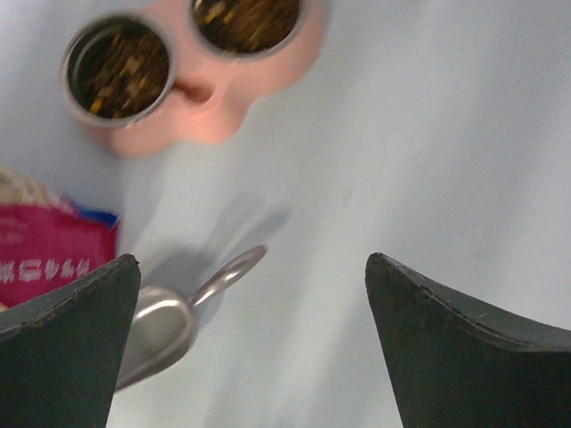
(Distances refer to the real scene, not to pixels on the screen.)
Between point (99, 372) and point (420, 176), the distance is 15 inches.
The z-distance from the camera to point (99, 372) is 4 inches.
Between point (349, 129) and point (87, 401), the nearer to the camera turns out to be point (87, 401).
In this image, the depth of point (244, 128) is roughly 17 inches.
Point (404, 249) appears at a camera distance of 16 inches.
